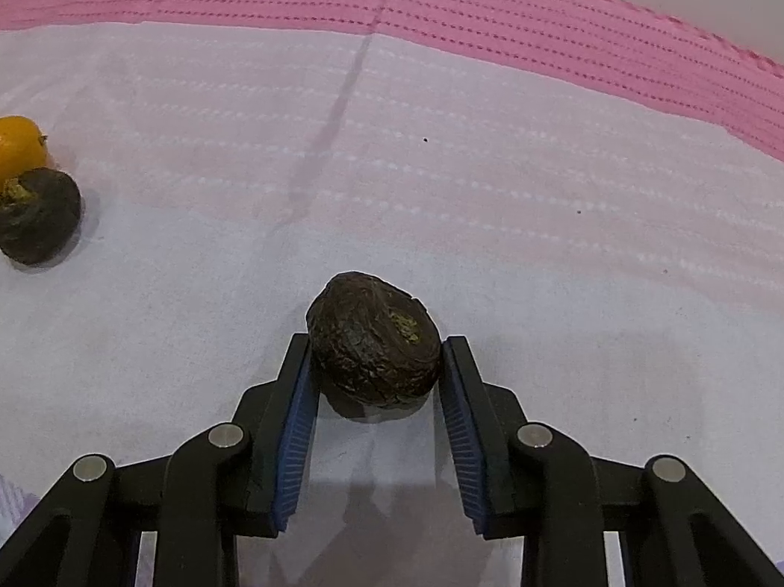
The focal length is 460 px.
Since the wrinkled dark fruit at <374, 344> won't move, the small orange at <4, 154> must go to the right in the image to meet it.
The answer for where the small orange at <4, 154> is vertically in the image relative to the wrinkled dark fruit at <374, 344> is up.
